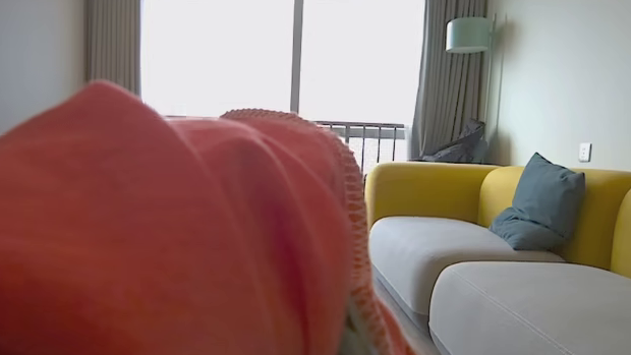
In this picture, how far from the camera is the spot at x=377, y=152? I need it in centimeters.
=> Close to 373.5 centimeters.
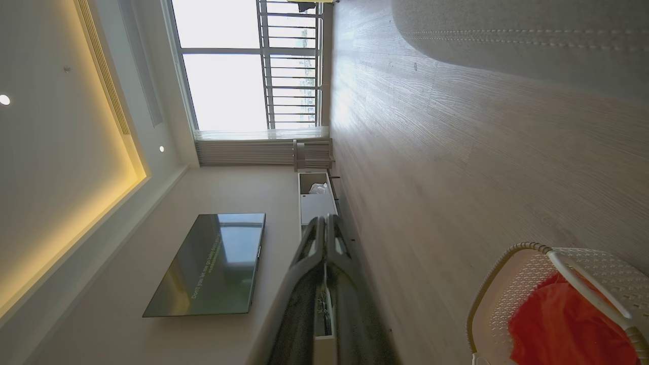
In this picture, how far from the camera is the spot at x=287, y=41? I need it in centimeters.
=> Close to 322.3 centimeters.
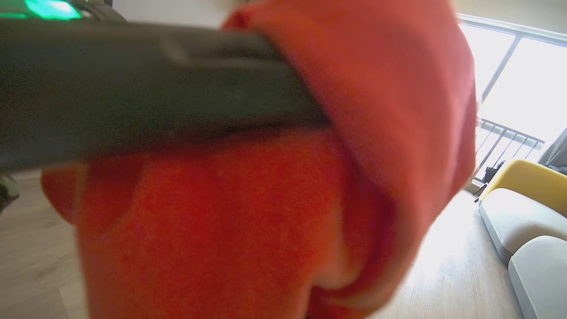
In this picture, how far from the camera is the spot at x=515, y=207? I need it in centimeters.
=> Close to 141.2 centimeters.
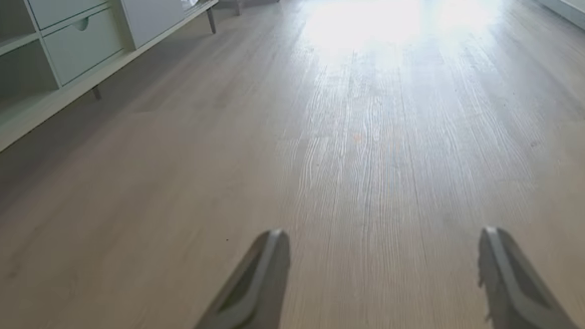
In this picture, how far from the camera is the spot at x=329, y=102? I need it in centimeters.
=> Close to 155.7 centimeters.
